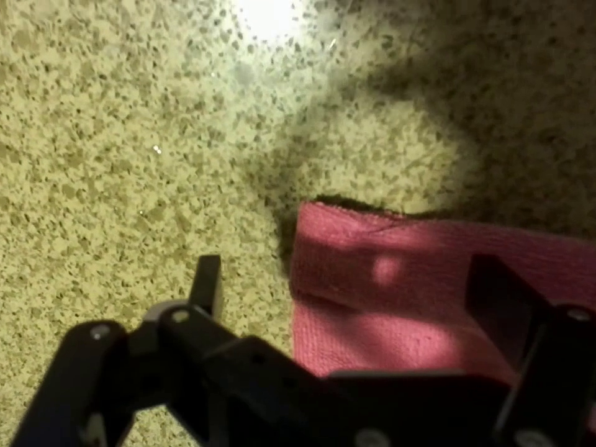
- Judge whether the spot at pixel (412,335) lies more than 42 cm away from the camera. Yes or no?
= no
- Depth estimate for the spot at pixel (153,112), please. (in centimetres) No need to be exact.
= 20
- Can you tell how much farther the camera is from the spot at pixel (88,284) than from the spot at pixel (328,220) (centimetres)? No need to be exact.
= 4
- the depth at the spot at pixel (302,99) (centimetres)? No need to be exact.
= 19
